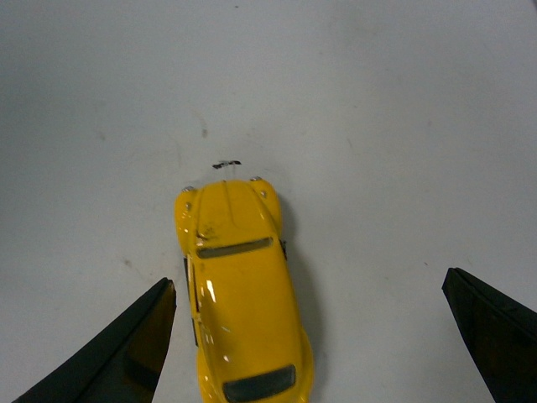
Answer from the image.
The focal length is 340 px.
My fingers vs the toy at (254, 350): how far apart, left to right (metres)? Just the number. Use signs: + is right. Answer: -0.013
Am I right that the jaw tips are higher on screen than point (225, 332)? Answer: yes
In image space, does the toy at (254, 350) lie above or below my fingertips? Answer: below
